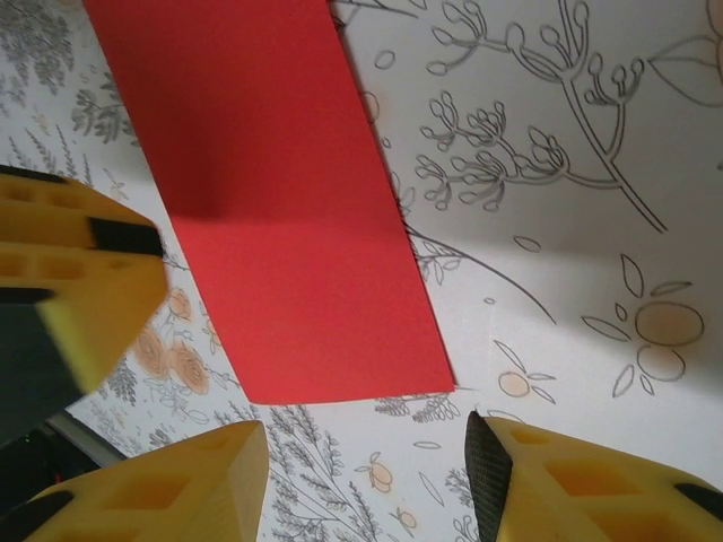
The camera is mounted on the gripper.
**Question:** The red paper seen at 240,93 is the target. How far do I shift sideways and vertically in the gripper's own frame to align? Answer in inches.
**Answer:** left by 1.7 inches, up by 2.5 inches

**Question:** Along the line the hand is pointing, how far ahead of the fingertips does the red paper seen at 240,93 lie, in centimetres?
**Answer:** 9.2 centimetres

